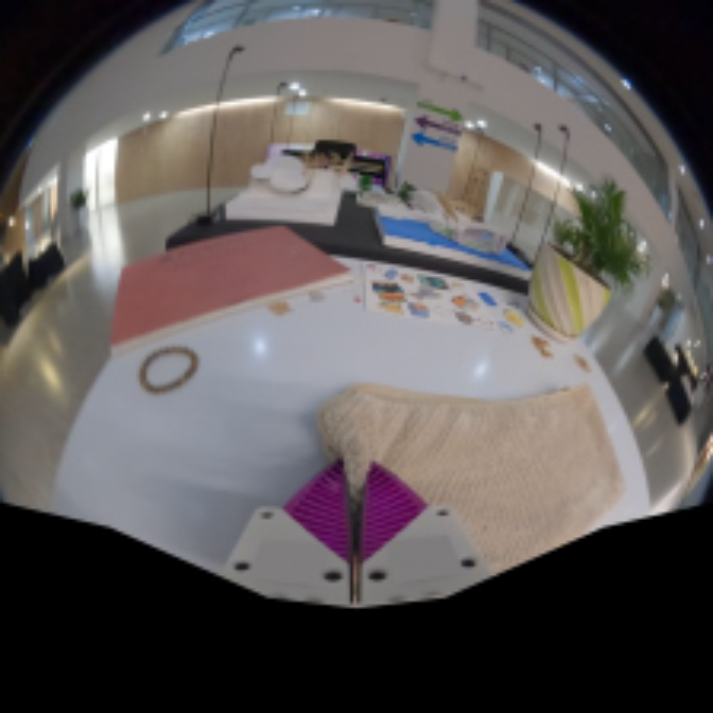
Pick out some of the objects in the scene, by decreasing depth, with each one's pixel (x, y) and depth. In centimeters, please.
- blue book: [418, 237], 67.2 cm
- sticker sheet: [389, 291], 43.4 cm
- striped plant pot: [564, 300], 37.4 cm
- pink book: [163, 294], 32.4 cm

